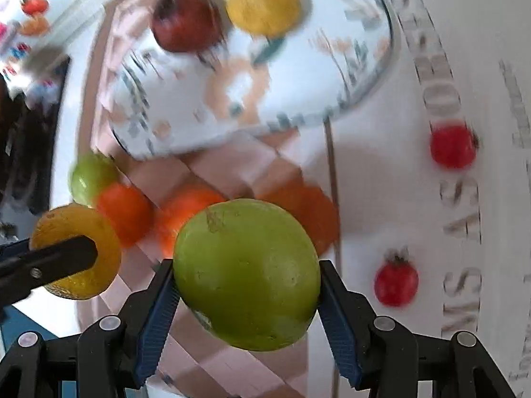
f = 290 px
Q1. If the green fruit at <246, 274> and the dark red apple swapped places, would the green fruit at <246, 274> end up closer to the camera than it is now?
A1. no

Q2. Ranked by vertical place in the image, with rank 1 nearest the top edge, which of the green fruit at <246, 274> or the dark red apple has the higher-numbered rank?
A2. the green fruit

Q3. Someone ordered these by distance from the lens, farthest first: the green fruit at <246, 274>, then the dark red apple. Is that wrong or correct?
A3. wrong

